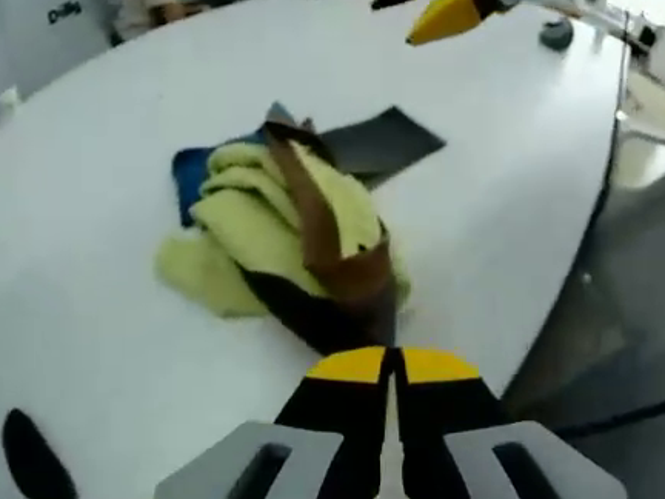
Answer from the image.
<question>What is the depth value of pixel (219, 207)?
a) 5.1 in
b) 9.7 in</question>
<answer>b)</answer>
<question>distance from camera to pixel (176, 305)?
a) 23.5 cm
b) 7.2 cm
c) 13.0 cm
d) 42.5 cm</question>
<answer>a)</answer>
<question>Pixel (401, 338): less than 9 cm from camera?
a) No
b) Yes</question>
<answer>a)</answer>
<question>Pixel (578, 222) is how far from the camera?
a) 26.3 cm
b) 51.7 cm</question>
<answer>a)</answer>
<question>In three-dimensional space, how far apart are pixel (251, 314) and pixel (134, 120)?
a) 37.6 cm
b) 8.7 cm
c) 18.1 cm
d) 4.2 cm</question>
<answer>a)</answer>
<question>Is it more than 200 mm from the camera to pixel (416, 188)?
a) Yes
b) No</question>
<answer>a)</answer>
